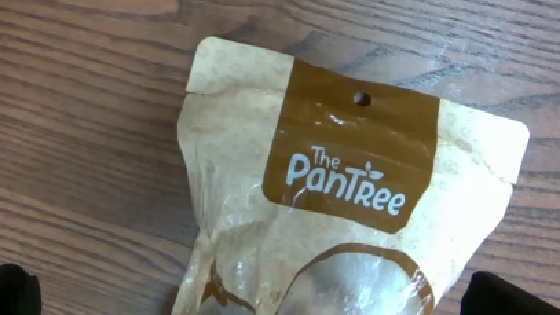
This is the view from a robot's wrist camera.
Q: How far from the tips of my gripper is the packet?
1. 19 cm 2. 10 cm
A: 2. 10 cm
